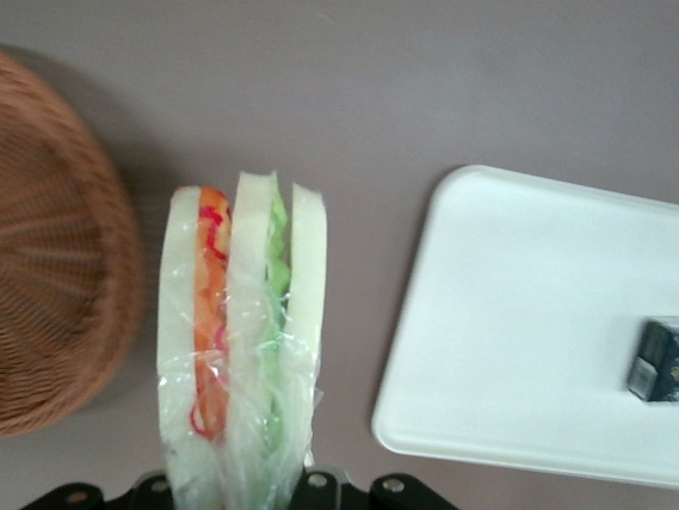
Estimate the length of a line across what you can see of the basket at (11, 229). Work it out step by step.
Physical size ≈ 24.9 cm
Edge pixels: (35, 75), (35, 428)
Size in the image = 428 - 75 = 353 px
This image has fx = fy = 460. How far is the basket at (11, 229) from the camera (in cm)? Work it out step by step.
Distance = focal length × physical size / size in the image = 460 × 24.9 / 353 = 32.4 cm
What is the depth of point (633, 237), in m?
0.381
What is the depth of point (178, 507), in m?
0.110
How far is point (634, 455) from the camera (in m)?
0.445
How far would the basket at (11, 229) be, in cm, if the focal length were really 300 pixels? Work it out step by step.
Distance = focal length × physical size / size in the image = 300 × 24.9 / 353 = 21.2 cm
